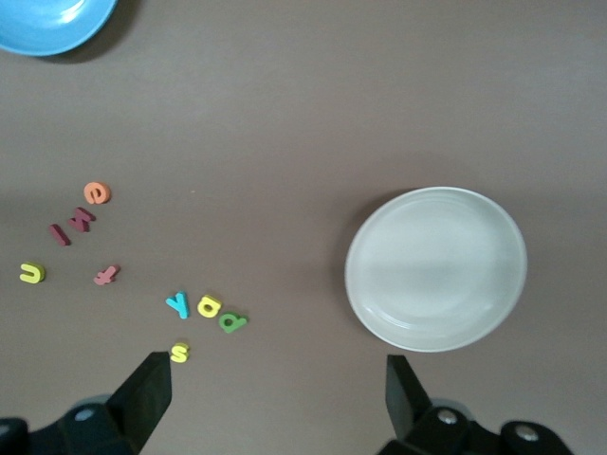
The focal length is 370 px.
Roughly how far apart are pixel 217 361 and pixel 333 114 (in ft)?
1.126

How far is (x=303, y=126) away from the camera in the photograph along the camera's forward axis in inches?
15.69

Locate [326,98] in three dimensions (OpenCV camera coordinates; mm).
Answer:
(22, -139, 390)

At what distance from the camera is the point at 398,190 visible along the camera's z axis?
411 millimetres

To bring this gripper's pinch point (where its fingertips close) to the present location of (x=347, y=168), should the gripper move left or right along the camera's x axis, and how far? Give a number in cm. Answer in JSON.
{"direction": "right", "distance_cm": 5.7}

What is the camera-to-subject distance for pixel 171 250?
44.3cm

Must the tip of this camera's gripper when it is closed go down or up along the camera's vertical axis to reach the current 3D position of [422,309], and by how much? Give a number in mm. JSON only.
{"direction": "down", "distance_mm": 38}

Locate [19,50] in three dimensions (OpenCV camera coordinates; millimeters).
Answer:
(-292, -182, 371)

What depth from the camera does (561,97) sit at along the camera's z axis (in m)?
0.379

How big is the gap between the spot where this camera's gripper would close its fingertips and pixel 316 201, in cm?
27.2

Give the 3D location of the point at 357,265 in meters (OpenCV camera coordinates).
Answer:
(0.059, 0.042, 0.423)

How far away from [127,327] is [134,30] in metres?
0.353

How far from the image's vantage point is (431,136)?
39.5 cm

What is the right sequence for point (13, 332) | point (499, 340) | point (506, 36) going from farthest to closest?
point (13, 332) → point (499, 340) → point (506, 36)

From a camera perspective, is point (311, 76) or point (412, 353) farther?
point (412, 353)

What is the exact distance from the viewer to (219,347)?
0.476 m

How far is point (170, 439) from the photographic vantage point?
0.518 m

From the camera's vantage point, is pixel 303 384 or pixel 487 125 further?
pixel 303 384

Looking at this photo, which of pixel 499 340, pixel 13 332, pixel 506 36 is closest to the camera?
pixel 506 36

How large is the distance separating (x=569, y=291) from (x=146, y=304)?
1.698ft

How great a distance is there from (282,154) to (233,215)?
3.59 inches

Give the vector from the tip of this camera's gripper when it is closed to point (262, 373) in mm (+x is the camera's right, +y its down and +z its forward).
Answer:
(-47, 131, 320)

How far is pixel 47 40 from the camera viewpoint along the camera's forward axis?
14.96 inches

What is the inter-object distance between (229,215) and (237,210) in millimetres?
11

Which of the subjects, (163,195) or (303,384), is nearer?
(163,195)

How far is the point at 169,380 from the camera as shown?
0.152 m

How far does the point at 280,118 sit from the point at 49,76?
0.257 m
